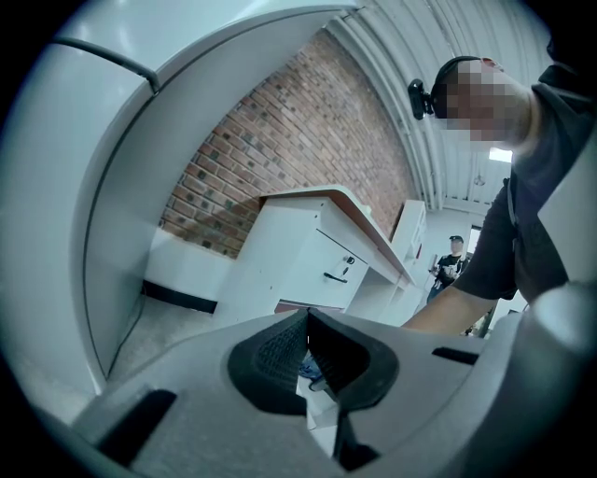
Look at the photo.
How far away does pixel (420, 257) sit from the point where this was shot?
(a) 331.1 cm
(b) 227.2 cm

(b)

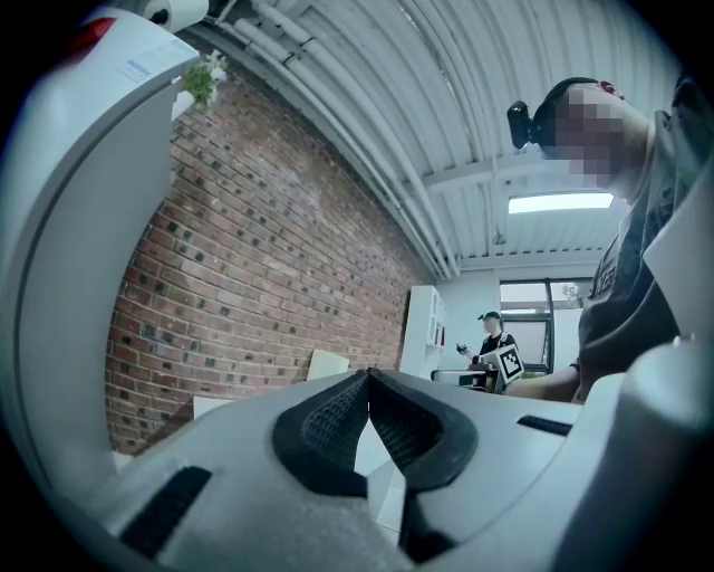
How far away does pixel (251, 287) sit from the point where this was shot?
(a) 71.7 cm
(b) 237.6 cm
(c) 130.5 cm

(a)

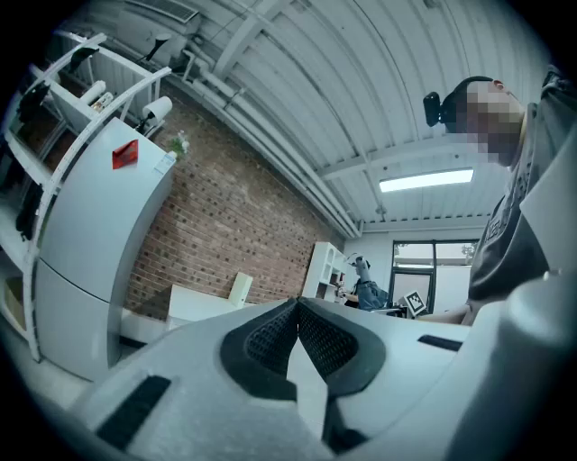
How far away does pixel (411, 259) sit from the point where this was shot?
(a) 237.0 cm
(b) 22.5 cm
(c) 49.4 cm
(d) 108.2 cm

(a)

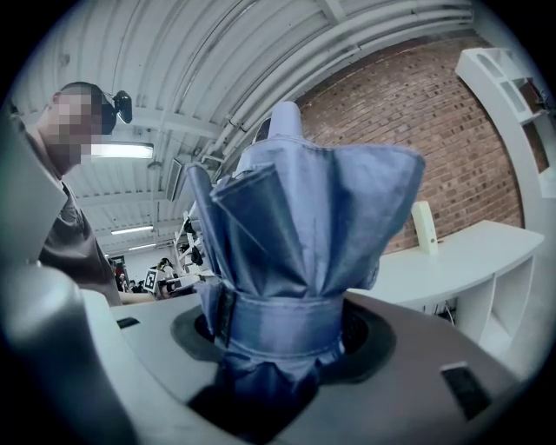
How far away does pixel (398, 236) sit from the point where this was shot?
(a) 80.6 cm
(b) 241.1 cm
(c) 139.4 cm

(a)

